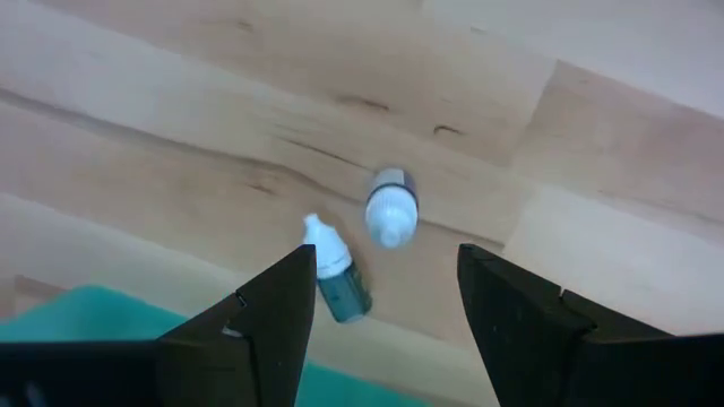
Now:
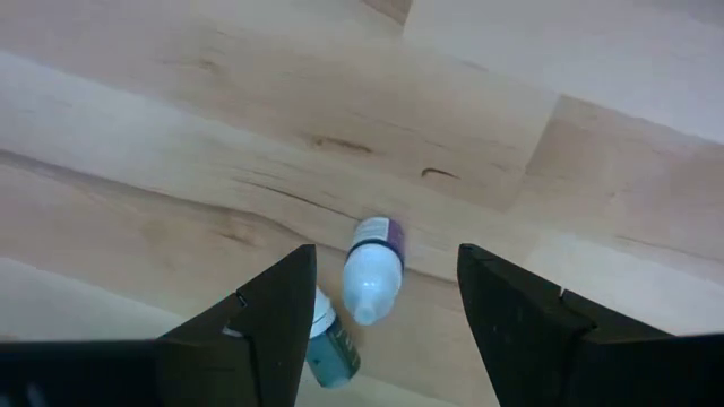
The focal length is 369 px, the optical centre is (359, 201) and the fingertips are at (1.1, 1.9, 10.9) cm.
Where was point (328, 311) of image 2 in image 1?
[345, 255]
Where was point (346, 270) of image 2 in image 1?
[369, 210]
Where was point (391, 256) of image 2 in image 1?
[408, 196]
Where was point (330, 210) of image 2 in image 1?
[350, 163]
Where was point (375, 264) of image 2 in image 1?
[394, 202]
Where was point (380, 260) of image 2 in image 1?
[398, 199]
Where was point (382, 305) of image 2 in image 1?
[404, 233]
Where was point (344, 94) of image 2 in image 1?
[367, 56]
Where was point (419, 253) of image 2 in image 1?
[429, 203]
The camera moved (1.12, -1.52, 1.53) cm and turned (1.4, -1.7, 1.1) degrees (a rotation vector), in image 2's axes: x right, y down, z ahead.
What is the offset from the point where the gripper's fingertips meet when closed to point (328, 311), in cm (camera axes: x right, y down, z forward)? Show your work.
Match in image 1: (345, 255)
Lens distortion: small
Corrected for the turn = (345, 255) rotated by (-1.4, 1.7, -1.1) degrees = (357, 264)
Shift in y = 264 - 311 = -47 px
Pixels from centre = 264 - 201 = 63 px
Depth = (focal length · move down - pixels from centre · move ahead) / shift = (369 · (-1.52) - 63 · 1.53) / (-47) = (-560.88 - 96.39) / (-47) = -657.27 / (-47) = 14.0 cm
Right of the camera = (x - centre x) · depth / focal length = (328 - 359) · 14.0 / 369 = -1.2 cm
Down from the camera = (y - centre y) · depth / focal length = (311 - 201) · 14.0 / 369 = 4.2 cm
From the fingertips = (right, down, depth) - fingertips = (-1.2, 4.2, 14.0) - (1.1, 1.9, 10.9) = (-2.3, 2.3, 3.1) cm
Between the fingers? no
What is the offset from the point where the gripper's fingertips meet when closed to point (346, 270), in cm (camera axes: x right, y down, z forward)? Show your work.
Match in image 1: (369, 210)
Lens distortion: small
Corrected for the turn = (369, 210) rotated by (-1.4, 1.7, -1.1) degrees = (380, 219)
Shift in y = 219 - 270 = -51 px
Pixels from centre = 219 - 201 = 18 px
Depth = (focal length · move down - pixels from centre · move ahead) / shift = (369 · (-1.52) - 18 · 1.53) / (-51) = (-560.88 - 27.54) / (-51) = -588.42 / (-51) = 11.5 cm
Right of the camera = (x - centre x) · depth / focal length = (346 - 359) · 11.5 / 369 = -0.4 cm
Down from the camera = (y - centre y) · depth / focal length = (270 - 201) · 11.5 / 369 = 2.2 cm
From the fingertips = (right, down, depth) - fingertips = (-0.4, 2.2, 11.5) - (1.1, 1.9, 10.9) = (-1.5, 0.3, 0.6) cm
Between the fingers? yes
